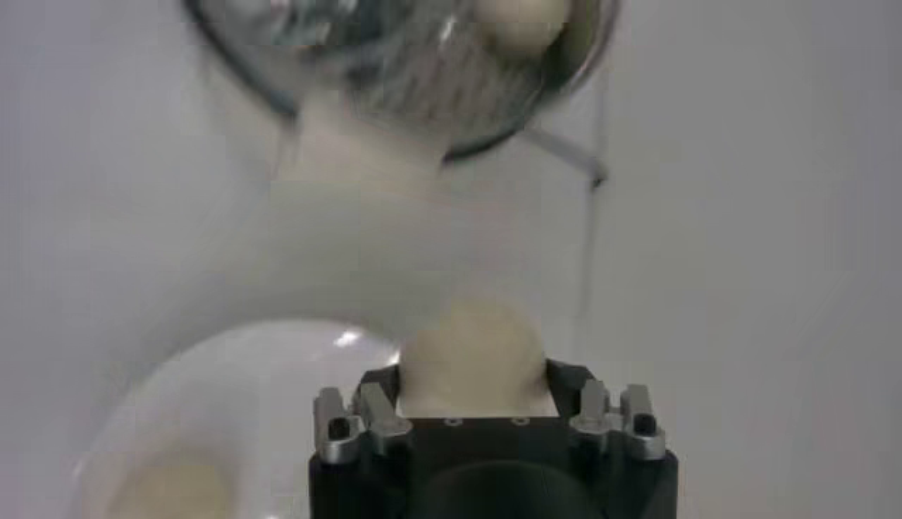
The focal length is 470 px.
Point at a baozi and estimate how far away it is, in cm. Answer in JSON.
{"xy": [472, 360], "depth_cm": 22.5}
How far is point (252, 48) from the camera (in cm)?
27.7
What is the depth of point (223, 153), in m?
0.414
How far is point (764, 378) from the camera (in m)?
0.687
